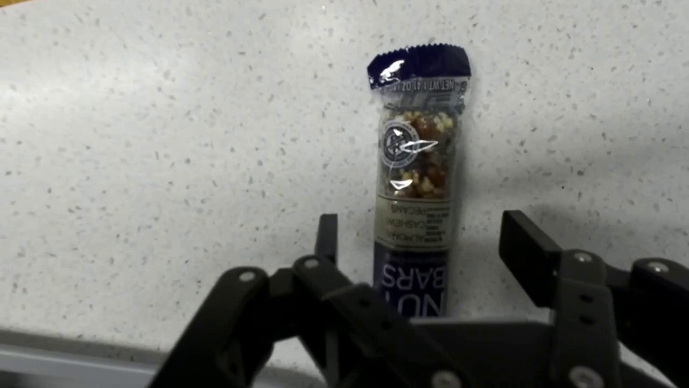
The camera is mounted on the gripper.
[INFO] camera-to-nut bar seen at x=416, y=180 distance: 171 mm
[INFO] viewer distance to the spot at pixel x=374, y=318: 87 mm
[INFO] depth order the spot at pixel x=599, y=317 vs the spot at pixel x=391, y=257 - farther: the spot at pixel x=391, y=257
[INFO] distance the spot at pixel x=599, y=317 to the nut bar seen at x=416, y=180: 95 mm
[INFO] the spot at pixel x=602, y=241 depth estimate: 192 mm
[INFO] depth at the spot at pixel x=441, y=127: 170 mm
